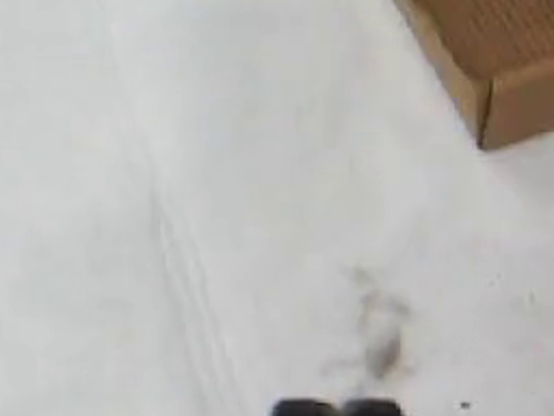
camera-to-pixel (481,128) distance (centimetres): 35.6
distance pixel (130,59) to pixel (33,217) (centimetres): 7.4
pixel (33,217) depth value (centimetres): 37.3
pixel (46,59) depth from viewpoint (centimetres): 41.1
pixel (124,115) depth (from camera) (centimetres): 39.2
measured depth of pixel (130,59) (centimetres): 40.6
